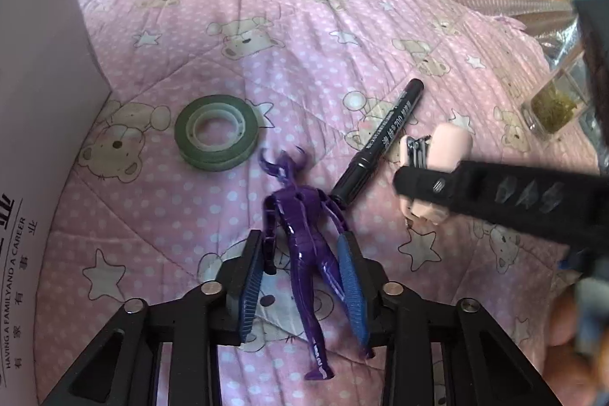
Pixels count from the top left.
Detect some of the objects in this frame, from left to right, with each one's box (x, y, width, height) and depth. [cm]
- green tape roll: [175, 95, 84, 76], 13.8 cm
- purple toy figure: [259, 147, 89, 233], 11.8 cm
- black marker pen: [330, 79, 94, 130], 14.5 cm

